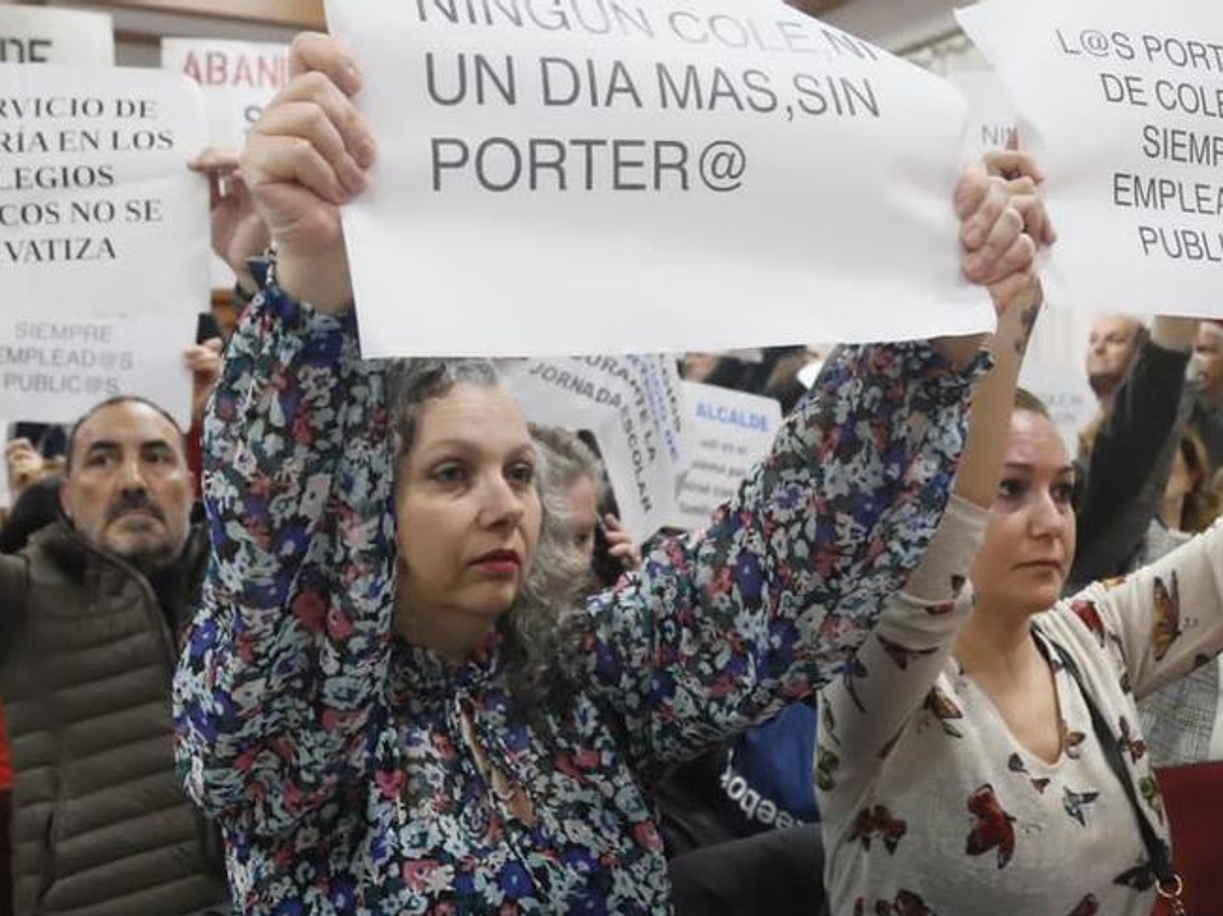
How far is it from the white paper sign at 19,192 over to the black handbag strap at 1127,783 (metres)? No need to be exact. Roughly 1.4 meters
